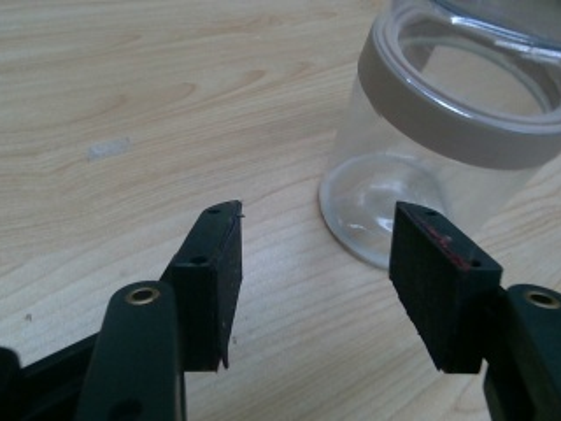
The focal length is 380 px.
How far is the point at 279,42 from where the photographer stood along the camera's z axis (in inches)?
11.18

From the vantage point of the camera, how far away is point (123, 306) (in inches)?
2.58

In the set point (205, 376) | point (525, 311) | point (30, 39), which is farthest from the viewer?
point (30, 39)

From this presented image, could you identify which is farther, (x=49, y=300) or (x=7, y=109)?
(x=7, y=109)

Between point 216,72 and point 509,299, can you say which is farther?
point 216,72

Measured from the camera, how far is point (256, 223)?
0.19 meters

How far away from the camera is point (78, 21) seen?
265mm

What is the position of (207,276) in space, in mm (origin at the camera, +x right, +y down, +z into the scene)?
(-14, 12, 72)

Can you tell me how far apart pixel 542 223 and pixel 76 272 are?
0.24 metres

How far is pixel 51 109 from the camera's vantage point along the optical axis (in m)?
0.21

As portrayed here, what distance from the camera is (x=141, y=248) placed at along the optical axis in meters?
0.17

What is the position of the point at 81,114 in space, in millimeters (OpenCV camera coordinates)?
(-113, -54, 215)

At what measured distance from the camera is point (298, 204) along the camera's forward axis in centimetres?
19.9

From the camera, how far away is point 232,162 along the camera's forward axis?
0.688 feet

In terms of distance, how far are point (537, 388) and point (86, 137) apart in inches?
8.59

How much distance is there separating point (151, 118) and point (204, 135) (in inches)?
1.30

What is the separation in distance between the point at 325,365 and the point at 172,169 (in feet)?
0.40
